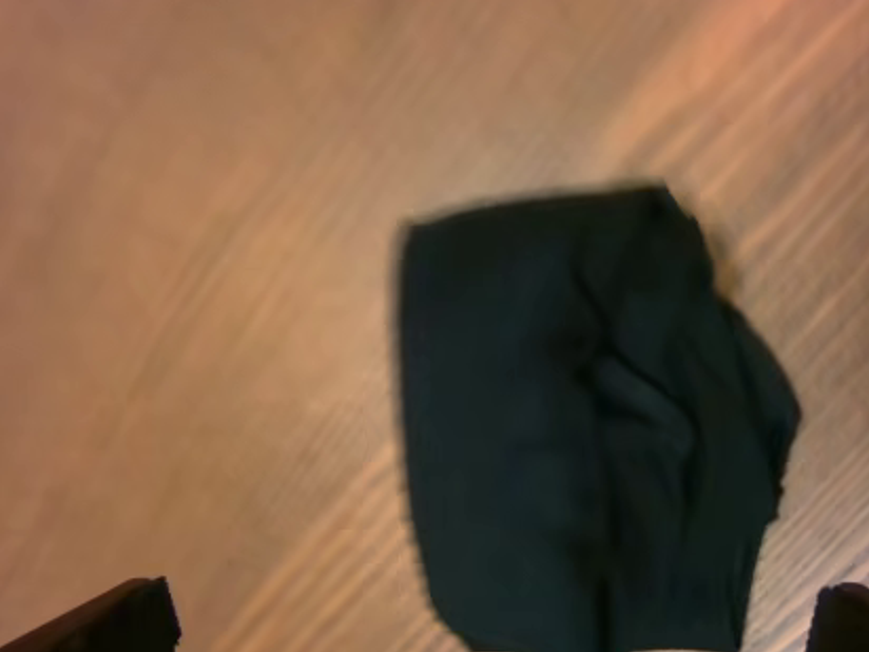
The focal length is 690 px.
> Determine how far the end effector tips are from the black cloth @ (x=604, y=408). (Unit: m) A rough figure will do. Format: JSON
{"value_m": 0.18}
